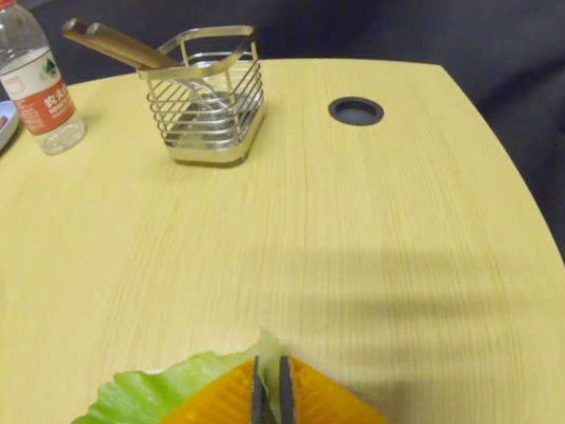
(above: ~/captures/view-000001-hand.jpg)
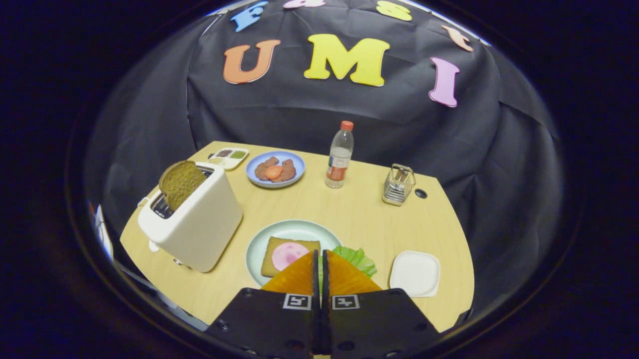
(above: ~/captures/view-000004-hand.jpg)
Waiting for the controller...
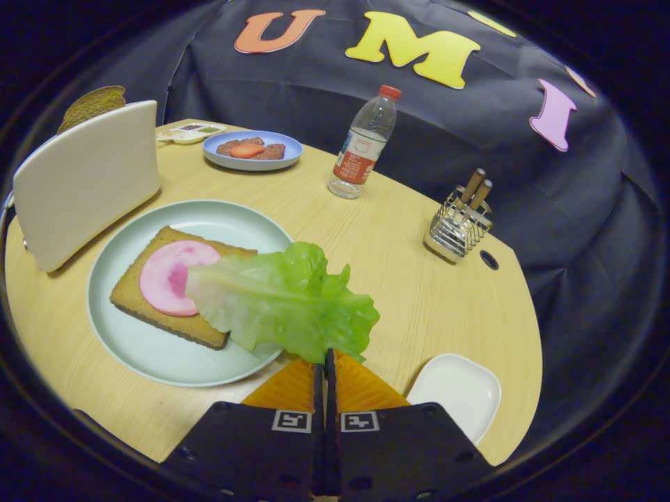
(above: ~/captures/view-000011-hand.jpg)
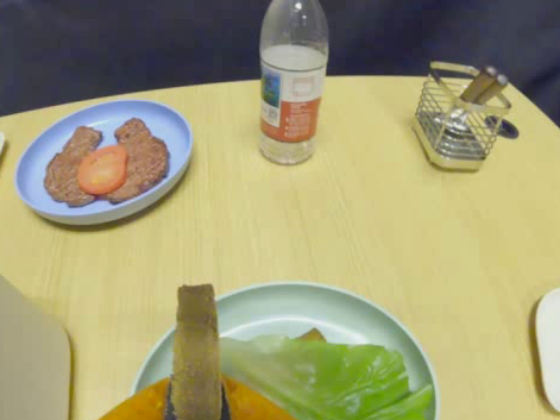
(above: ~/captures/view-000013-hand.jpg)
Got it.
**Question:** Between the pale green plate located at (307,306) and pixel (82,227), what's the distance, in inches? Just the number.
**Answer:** 8.9

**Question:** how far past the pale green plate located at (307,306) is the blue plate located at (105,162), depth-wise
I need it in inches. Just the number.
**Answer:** 3.4

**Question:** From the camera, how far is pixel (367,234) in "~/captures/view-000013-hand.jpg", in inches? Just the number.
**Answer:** 13.9

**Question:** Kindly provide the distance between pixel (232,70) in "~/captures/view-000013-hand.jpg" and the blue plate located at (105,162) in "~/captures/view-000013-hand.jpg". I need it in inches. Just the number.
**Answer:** 14.8

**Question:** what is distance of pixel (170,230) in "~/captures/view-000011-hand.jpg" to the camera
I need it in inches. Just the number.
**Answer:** 7.0

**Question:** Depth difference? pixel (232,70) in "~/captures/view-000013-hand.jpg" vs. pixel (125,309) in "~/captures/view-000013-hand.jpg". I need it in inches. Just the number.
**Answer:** 14.5

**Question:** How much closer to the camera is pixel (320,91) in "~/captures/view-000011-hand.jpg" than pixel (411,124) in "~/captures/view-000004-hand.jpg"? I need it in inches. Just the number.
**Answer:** 5.1

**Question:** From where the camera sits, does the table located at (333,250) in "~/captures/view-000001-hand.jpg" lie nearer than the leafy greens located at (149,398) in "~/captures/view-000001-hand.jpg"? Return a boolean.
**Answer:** false

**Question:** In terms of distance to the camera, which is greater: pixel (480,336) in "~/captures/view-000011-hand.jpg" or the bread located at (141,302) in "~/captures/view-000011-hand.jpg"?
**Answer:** pixel (480,336) in "~/captures/view-000011-hand.jpg"

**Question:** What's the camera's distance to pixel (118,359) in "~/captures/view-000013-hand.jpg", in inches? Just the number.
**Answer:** 9.5

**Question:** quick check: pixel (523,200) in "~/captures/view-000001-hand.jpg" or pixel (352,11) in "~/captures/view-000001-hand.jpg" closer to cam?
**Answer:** pixel (523,200) in "~/captures/view-000001-hand.jpg"

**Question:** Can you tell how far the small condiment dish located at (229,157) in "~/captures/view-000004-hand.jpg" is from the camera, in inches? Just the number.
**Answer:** 21.4

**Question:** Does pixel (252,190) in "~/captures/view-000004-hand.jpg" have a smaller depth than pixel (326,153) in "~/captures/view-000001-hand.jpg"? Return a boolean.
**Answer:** false

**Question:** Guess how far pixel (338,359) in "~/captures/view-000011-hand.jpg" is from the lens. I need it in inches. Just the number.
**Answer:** 4.8

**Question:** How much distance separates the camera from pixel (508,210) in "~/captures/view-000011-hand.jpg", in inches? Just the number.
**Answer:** 21.8

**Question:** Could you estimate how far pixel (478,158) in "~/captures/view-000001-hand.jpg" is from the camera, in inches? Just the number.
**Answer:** 10.6

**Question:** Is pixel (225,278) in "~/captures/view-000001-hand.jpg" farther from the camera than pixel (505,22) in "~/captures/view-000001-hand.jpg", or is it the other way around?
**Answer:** pixel (505,22) in "~/captures/view-000001-hand.jpg"

